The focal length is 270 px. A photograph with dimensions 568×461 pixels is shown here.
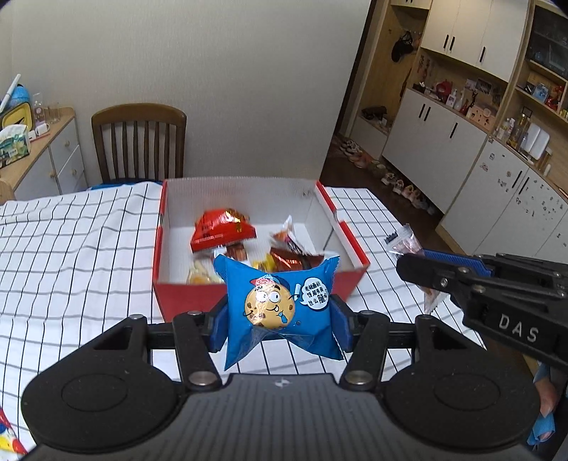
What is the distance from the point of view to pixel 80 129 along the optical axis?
2.748 feet

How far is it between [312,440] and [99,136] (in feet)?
4.043

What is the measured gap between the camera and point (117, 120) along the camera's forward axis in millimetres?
866

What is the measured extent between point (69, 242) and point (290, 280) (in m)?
0.466

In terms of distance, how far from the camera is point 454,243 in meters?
1.800

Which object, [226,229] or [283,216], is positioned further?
[283,216]

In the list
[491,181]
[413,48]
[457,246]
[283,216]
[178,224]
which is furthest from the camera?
[413,48]

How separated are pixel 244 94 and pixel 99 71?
641 millimetres

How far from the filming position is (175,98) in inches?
36.87

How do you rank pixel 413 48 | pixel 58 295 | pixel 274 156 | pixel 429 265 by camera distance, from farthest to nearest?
pixel 413 48 → pixel 274 156 → pixel 58 295 → pixel 429 265

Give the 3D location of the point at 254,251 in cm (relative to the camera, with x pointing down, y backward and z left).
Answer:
(2.6, -45.8, 4.5)

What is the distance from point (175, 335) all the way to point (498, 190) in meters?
2.054

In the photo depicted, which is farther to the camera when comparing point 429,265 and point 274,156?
point 274,156

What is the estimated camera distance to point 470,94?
5.360 feet

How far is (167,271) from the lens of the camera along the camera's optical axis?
36.6 cm

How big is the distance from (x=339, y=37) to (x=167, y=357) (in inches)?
51.18

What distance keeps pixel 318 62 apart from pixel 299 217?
89.8cm

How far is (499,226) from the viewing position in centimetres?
138.7

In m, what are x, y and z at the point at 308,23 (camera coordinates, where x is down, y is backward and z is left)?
(-0.901, -0.854, -0.120)

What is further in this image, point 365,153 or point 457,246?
point 365,153

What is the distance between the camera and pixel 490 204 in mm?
1449

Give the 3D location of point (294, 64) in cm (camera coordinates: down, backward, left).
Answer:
(-75.1, -98.3, -6.3)

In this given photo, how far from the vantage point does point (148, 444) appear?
0.116 feet
